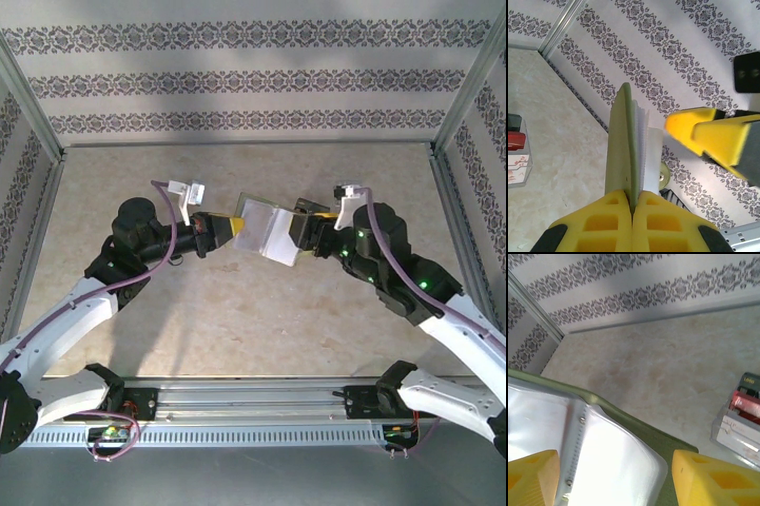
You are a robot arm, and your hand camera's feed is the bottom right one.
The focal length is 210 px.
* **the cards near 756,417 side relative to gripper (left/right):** right
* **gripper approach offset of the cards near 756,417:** 19.6 cm
